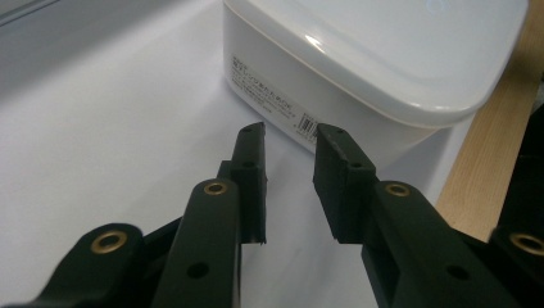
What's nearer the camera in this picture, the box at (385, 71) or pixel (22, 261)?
The box at (385, 71)
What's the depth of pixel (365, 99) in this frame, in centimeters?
8.4 cm
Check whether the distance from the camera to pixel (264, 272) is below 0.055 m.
No
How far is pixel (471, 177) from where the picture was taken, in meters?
0.159 m
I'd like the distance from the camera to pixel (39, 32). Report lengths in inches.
6.0 in
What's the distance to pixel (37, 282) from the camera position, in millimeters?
101 mm
